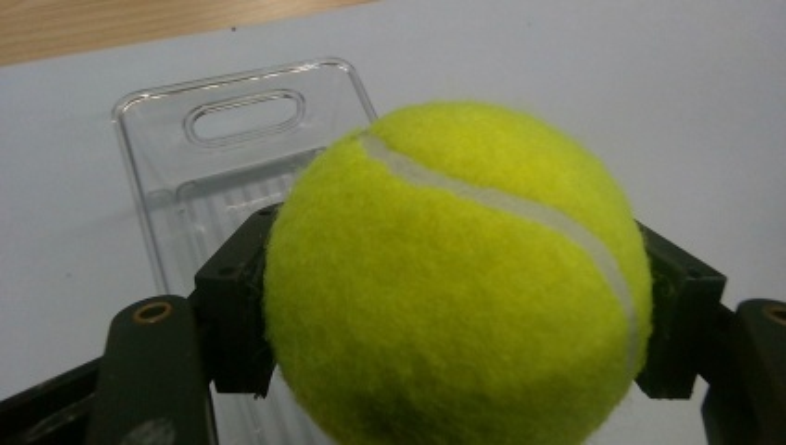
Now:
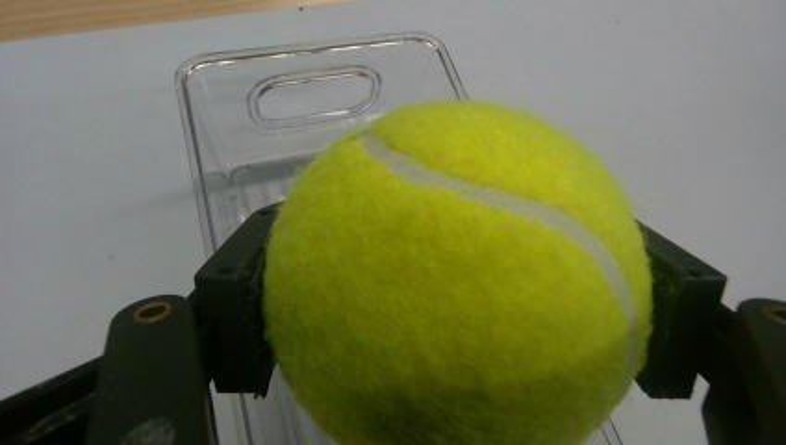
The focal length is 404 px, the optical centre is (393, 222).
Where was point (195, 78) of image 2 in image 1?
[131, 111]
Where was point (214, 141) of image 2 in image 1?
[156, 163]
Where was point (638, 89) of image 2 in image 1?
[546, 88]
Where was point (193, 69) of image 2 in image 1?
[129, 105]
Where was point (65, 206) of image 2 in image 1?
[16, 232]
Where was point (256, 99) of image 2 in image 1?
[192, 123]
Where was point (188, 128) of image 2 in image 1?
[128, 157]
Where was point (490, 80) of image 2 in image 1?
[413, 88]
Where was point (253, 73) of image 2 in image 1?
[185, 102]
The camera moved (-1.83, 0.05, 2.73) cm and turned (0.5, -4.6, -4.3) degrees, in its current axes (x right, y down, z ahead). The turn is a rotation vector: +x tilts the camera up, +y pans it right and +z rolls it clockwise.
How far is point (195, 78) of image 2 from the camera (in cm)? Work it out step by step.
In image 1: (131, 111)
Lens distortion: small
With the camera's turn undone = (131, 111) rotated by (-0.5, 4.6, 4.3) degrees = (184, 103)
Shift in y = 103 - 78 = 25 px
Pixels from centre = 103 - 222 = -119 px
Depth = (focal length · move down - pixels from centre · move ahead) / shift = (404 · 0.05 - (-119) · 2.73) / 25 = (20.2 - (-324.87)) / 25 = 345.07 / 25 = 13.8 cm
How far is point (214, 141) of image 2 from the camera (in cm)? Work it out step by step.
In image 1: (156, 163)
Lens distortion: small
With the camera's turn undone = (156, 163) rotated by (-0.5, 4.6, 4.3) degrees = (203, 153)
Shift in y = 153 - 141 = 12 px
Pixels from centre = 153 - 222 = -69 px
Depth = (focal length · move down - pixels from centre · move ahead) / shift = (404 · 0.05 - (-69) · 2.73) / 12 = (20.2 - (-188.37)) / 12 = 208.57 / 12 = 17.4 cm
